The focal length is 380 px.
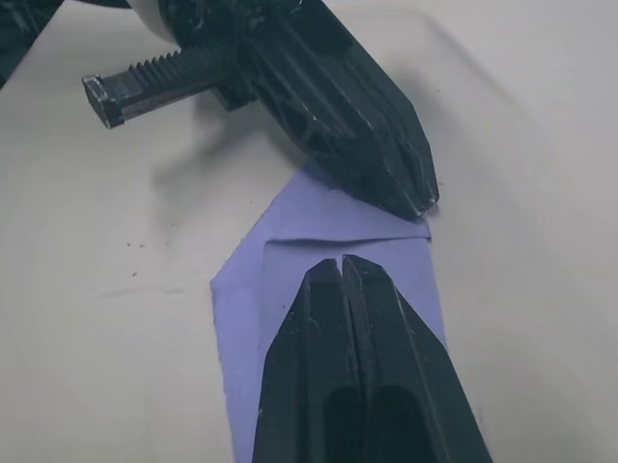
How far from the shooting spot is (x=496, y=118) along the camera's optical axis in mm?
151

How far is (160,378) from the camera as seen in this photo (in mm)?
94

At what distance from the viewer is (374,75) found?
4.37 inches

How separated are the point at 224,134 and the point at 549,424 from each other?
0.428 ft

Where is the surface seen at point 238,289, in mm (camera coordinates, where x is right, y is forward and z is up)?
(-20, 105, -17)

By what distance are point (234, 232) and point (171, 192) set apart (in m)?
0.028

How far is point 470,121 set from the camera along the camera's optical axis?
15.0 centimetres

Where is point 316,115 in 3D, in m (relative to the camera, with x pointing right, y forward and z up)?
(0.002, 0.106, 0.032)

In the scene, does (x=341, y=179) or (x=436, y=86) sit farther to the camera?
(x=436, y=86)

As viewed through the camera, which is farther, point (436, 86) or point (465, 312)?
point (436, 86)

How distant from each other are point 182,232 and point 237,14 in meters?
0.066

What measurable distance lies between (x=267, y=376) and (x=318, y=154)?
0.238 feet

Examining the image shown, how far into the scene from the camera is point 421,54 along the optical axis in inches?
7.01

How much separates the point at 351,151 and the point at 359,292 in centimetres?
4.9

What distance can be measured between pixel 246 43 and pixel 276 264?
65mm

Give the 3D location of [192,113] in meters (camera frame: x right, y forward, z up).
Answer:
(-0.045, 0.146, 0.044)

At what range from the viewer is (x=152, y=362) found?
0.316ft

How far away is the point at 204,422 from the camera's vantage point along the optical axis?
0.088m

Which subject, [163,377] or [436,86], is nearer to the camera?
[163,377]

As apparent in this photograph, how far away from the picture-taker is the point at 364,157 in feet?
0.356

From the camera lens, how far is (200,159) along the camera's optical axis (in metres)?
0.135
